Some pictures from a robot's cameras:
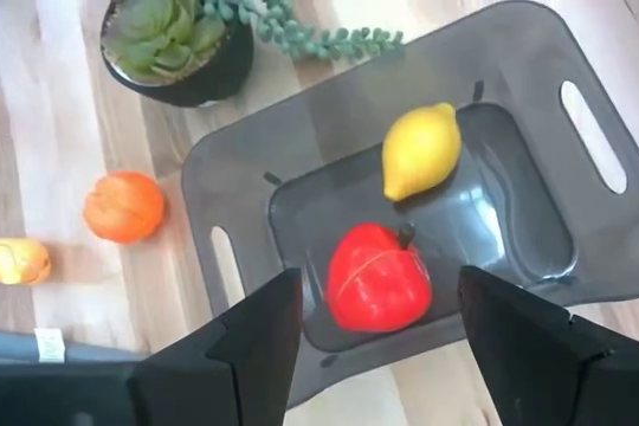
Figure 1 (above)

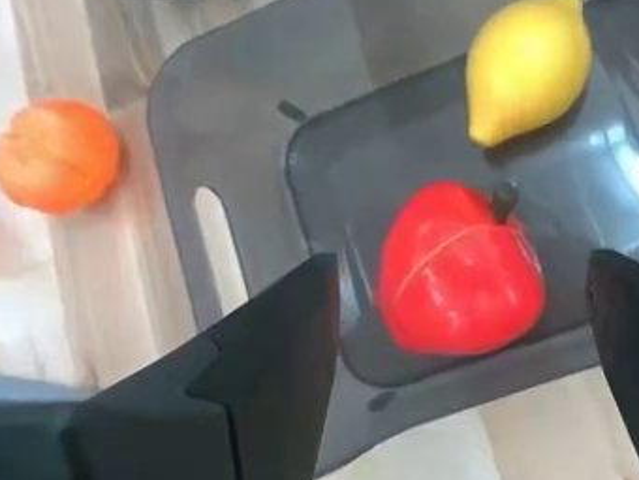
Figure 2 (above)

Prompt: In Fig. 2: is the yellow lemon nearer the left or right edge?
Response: Right.

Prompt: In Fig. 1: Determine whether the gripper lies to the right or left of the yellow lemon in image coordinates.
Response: Left.

